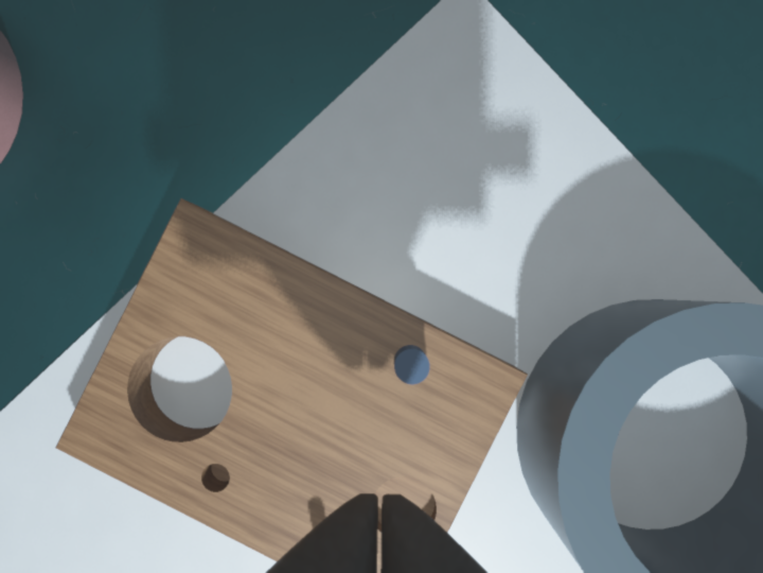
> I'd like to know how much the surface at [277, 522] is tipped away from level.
about 0°
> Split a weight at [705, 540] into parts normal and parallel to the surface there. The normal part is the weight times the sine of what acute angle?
about 0°
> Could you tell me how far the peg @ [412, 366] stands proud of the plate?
about 1.2 cm
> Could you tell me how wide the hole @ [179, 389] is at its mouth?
about 3.9 cm
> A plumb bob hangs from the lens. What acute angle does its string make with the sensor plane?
about 89°
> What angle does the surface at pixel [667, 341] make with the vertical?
about 90°
